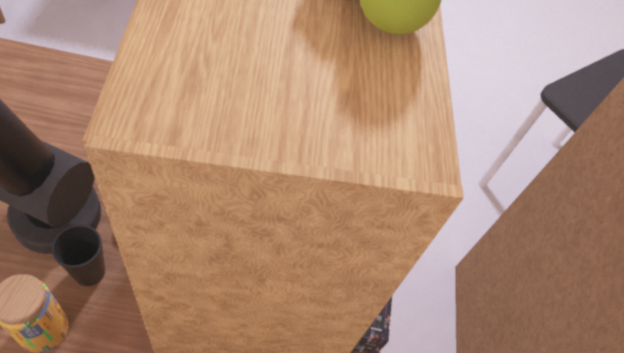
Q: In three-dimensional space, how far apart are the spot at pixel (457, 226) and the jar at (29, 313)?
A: My estimate is 135.1 centimetres.
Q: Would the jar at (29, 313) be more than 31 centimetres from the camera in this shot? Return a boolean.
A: True
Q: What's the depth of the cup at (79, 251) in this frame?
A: It's about 83.9 centimetres away.
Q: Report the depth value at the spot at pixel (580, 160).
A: The camera is 106.7 centimetres from the spot at pixel (580, 160).
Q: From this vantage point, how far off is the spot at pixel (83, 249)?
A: Estimated at 84.0 centimetres.
